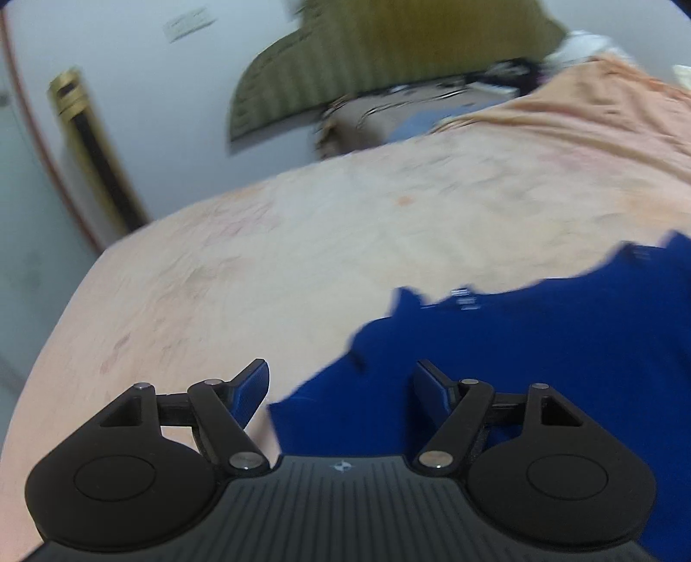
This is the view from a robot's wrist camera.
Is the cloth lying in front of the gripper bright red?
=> No, the cloth in front of the gripper is dark blue.
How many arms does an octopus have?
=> An octopus has eight arms.
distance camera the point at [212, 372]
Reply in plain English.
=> The point at [212, 372] has a depth from the camera of 23.4cm.
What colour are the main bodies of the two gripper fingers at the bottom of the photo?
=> Black
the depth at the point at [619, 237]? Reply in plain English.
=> The depth of the point at [619, 237] is 22.0cm.
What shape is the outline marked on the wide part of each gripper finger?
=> Oval
